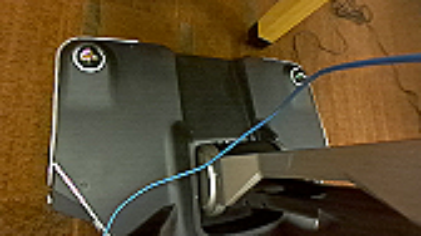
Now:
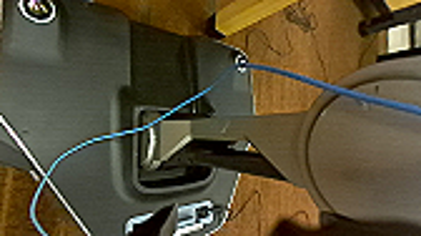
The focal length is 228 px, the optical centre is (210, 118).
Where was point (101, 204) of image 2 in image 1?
out of view
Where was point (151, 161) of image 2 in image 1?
[214, 207]
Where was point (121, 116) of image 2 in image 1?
[176, 155]
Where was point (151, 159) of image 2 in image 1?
[214, 203]
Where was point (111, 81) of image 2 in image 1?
[162, 119]
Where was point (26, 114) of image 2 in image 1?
[84, 165]
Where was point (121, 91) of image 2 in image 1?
[174, 128]
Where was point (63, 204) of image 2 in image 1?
out of view
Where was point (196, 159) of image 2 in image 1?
[271, 204]
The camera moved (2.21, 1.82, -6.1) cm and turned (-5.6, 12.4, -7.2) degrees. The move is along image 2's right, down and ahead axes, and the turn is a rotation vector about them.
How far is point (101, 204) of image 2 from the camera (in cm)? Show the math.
In image 1: out of view, so can't triangulate
Depth ~ 42.8 cm
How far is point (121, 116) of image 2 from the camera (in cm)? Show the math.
In image 1: (176, 155)
Lens distortion: small
With the camera's turn undone = (176, 155) rotated by (5.6, -12.4, 7.2) degrees = (120, 126)
Disparity in y = 126 - 116 = 10 px
Pixels from centre = 126 - 118 = 8 px
Depth = (focal length * move down - pixels from centre * move ahead) / disparity = (228 * 1.82 - 8 * (-6.1)) / 10 = (414.96 - (-48.8)) / 10 = 463.76 / 10 = 46.4 cm
